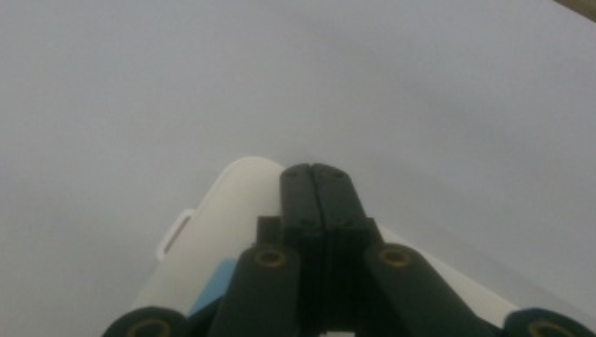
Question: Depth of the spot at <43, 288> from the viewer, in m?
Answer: 0.129 meters.

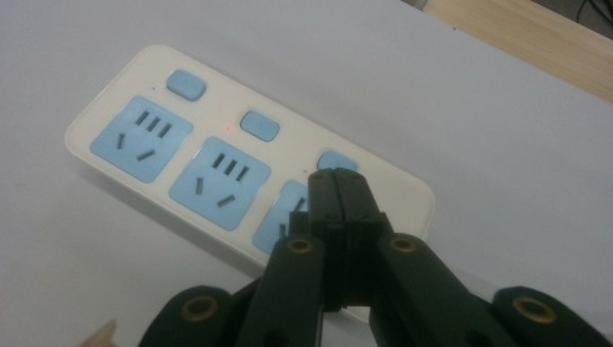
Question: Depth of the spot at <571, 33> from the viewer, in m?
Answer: 0.281 meters.

